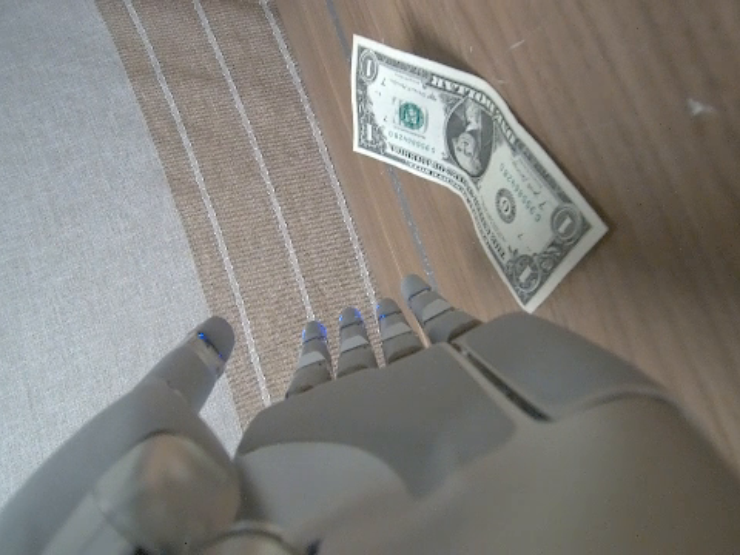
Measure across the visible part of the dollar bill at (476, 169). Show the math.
Real size ≈ 14.7 cm
Endpoints: (353, 53), (577, 263)
Size in pixels = √((577 - 353)² + (263 - 53)²) = 307 px
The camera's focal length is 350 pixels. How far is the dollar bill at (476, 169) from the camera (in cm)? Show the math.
Distance from the camera = focal length × real size / size in pixels = 350 × 14.7 / 307 = 16.8 cm
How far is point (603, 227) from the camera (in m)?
0.116
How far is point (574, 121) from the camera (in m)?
0.118
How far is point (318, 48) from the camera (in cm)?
41.9
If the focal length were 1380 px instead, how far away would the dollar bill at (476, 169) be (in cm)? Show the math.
Distance from the camera = focal length × real size / size in pixels = 1380 × 14.7 / 307 = 66.1 cm
